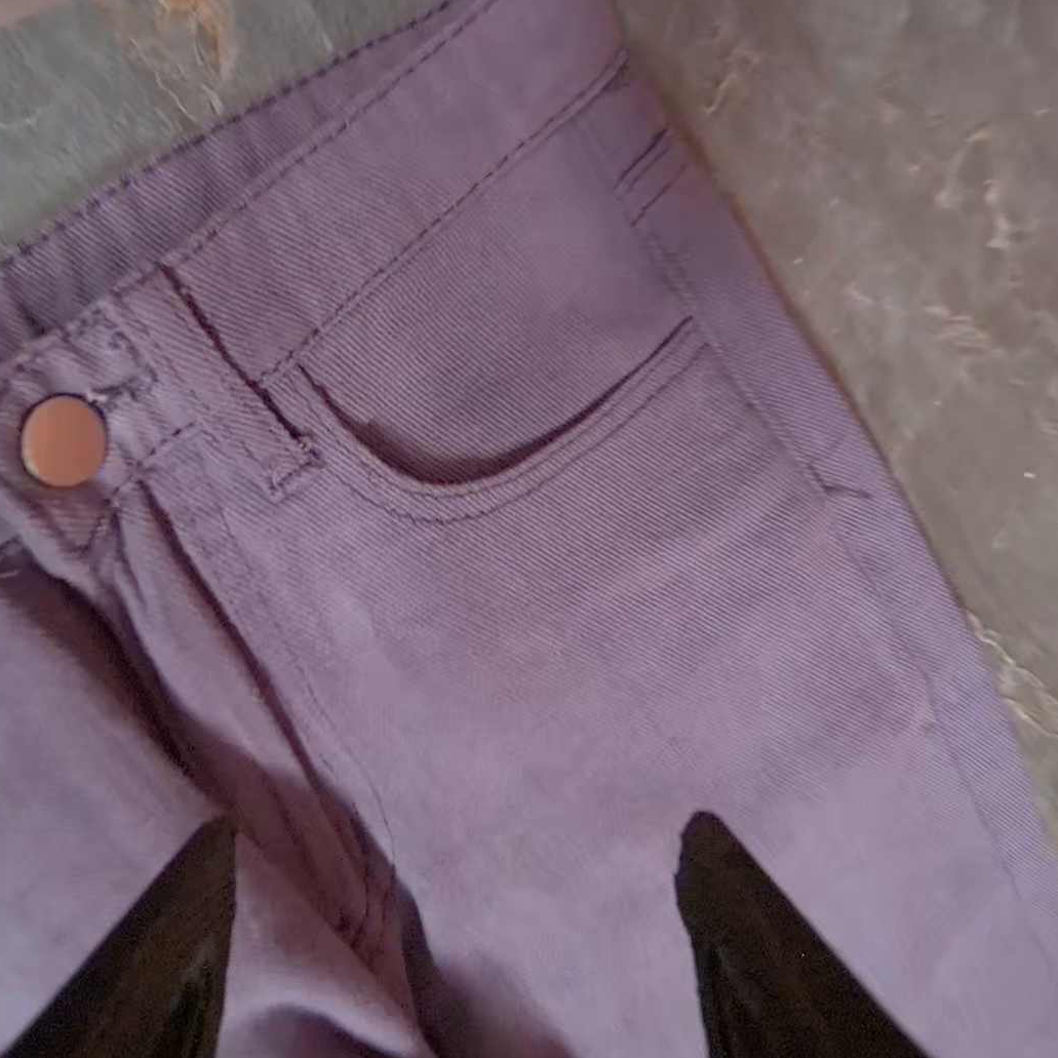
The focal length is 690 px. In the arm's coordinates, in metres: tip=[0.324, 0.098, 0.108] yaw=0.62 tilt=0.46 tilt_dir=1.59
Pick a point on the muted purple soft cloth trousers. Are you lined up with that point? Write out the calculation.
Muted purple soft cloth trousers: pixel (482, 579)
Going straight down, the gripper lands at: (369, 637)
Gap right in the picture: about 0.031 m
Gap up in the picture: about 0.012 m
Picture right, in the arm's axes = (cos(yaw), sin(yaw)) = (cos(0.62), sin(0.62)) = (0.814, 0.581)
Picture up, in the arm's axes = (-sin(yaw), cos(yaw)) = (-0.581, 0.814)
Move = gap right * picture right + gap up * picture up = 0.031 * (0.814, 0.581) + 0.012 * (-0.581, 0.814) = (0.018, 0.028) m
Goal = tip + move = (0.324, 0.098) + (0.018, 0.028) = (0.342, 0.126) m
Length of the move = sqrt(0.018^2 + 0.028^2) = 0.033 m
Lined up (within 0.02 m)? 0.033 >= 0.02, so no
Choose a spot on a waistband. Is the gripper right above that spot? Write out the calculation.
Waistband: pixel (277, 211)
Going straight down, the gripper lands at: (369, 637)
Gap right in the picture: about -0.020 m
Gap up in the picture: about 0.097 m
Picture right, in the arm's axes = (cos(yaw), sin(yaw)) = (cos(0.62), sin(0.62)) = (0.814, 0.581)
Picture up, in the arm's axes = (-sin(yaw), cos(yaw)) = (-0.581, 0.814)
Move = gap right * picture right + gap up * picture up = -0.020 * (0.814, 0.581) + 0.097 * (-0.581, 0.814) = (-0.073, 0.067) m
Goal = tip + move = (0.324, 0.098) + (-0.073, 0.067) = (0.251, 0.165) m
Length of the move = sqrt((-0.073)^2 + 0.067^2) = 0.099 m
Lined up (within 0.02 m)? 0.099 >= 0.02, so no
